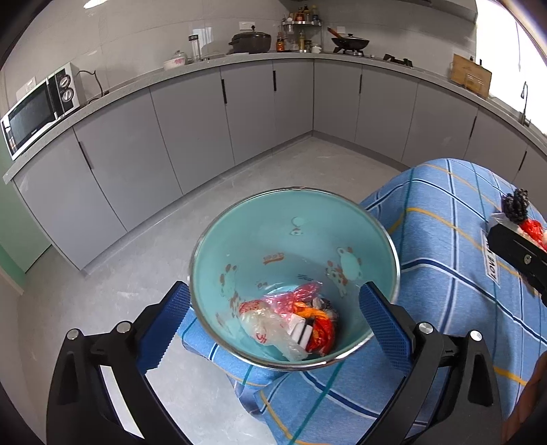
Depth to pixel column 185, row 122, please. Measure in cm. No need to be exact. 91
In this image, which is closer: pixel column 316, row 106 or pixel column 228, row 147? pixel column 228, row 147
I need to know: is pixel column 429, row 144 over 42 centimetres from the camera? Yes.
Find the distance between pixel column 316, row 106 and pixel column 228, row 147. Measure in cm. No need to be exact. 88
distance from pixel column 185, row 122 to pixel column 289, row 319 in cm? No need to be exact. 101
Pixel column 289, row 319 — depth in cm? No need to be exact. 33
